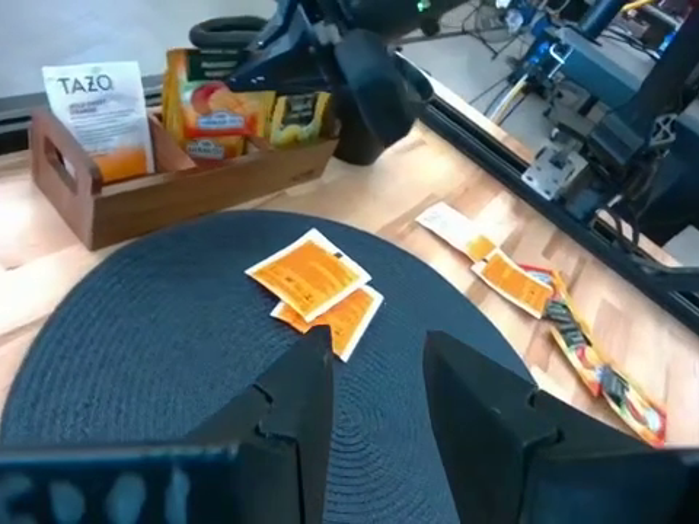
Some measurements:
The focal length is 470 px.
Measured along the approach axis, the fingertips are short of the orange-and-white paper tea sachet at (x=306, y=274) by 0.247 metres.
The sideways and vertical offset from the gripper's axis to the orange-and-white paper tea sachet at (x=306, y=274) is 0.039 metres to the left and 0.076 metres down.
